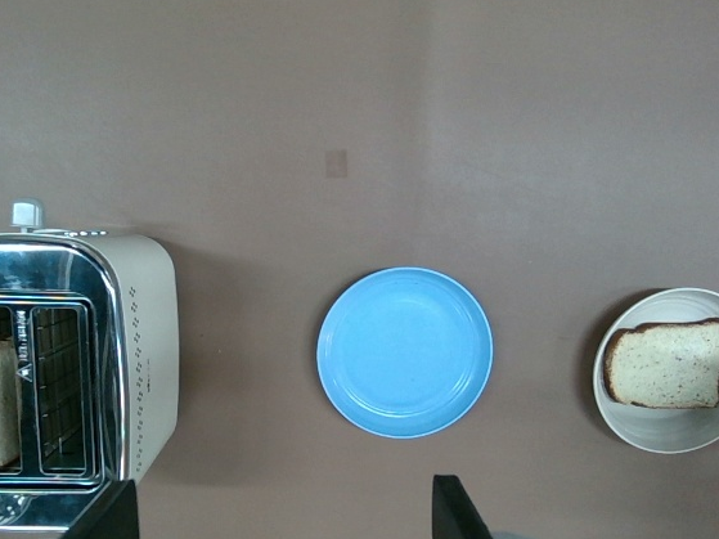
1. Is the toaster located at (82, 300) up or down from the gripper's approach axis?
up
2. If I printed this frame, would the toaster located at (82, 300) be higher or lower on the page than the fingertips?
Higher
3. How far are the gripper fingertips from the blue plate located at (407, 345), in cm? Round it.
43
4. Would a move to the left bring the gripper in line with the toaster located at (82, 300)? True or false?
True
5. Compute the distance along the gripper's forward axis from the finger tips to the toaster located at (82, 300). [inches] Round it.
9
